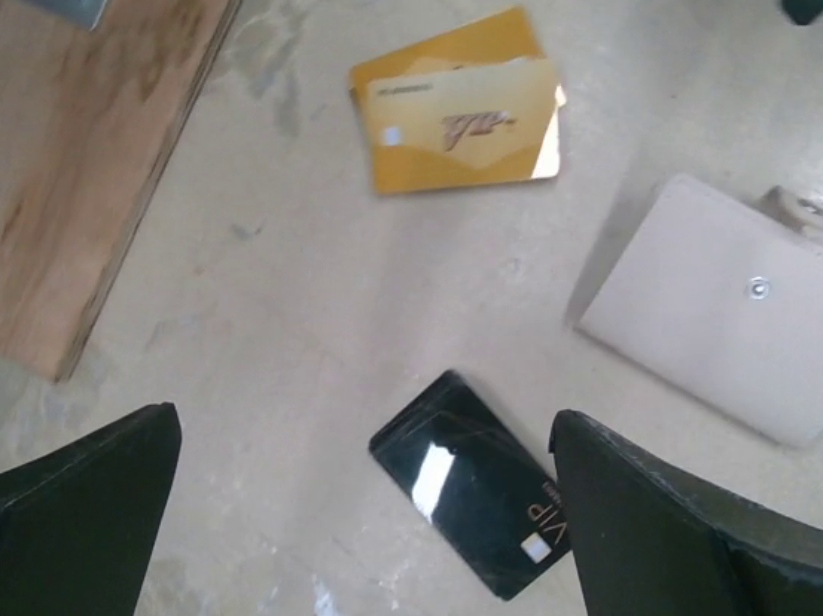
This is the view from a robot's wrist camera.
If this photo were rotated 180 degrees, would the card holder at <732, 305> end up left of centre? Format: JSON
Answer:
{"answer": "yes"}
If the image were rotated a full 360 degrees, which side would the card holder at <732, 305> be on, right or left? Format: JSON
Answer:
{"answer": "right"}
